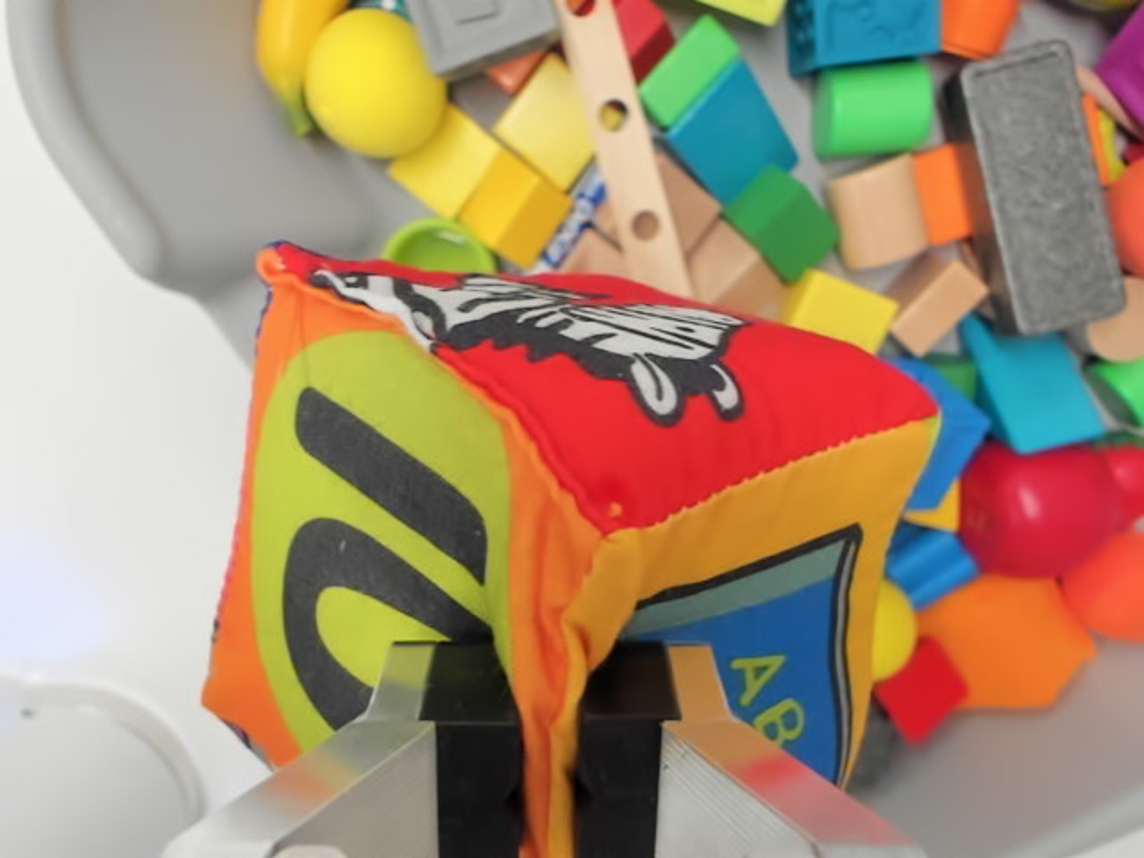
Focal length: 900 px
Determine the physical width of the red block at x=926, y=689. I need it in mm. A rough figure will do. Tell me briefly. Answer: That'd be about 47 millimetres.
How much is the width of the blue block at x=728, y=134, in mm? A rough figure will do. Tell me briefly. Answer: Somewhere near 46 millimetres.
